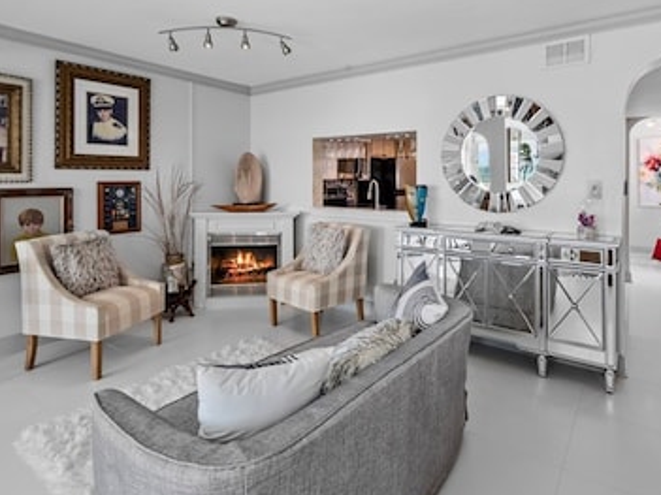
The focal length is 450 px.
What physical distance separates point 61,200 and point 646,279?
6.89m

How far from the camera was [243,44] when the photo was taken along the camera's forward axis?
3177mm

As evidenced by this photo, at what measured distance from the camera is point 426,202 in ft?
13.1

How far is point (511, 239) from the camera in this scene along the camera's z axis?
320cm

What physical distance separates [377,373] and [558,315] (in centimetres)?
209

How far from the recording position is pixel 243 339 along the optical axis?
3905 mm

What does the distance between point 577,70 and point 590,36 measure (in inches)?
9.4

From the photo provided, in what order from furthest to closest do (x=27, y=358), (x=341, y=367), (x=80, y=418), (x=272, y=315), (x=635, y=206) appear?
(x=635, y=206)
(x=272, y=315)
(x=27, y=358)
(x=80, y=418)
(x=341, y=367)

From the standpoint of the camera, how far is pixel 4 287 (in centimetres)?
356

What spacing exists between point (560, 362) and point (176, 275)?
131 inches

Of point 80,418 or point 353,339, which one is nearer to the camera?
point 353,339

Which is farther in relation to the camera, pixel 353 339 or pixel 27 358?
pixel 27 358

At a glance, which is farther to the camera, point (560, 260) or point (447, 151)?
point (447, 151)

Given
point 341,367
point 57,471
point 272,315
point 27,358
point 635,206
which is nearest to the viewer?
point 341,367

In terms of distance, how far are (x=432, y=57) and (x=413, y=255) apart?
1.72 metres

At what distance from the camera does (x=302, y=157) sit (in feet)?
15.9

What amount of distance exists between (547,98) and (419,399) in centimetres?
262

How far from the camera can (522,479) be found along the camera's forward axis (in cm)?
216

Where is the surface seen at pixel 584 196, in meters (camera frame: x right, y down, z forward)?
(1.85, -0.39, 3.22)

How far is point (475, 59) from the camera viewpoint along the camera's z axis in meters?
3.58

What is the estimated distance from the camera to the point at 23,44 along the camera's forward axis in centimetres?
338

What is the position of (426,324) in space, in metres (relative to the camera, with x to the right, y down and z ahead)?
(0.46, 0.34, 2.18)

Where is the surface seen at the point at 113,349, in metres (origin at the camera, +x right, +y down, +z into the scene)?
(-1.68, 0.76, 3.72)
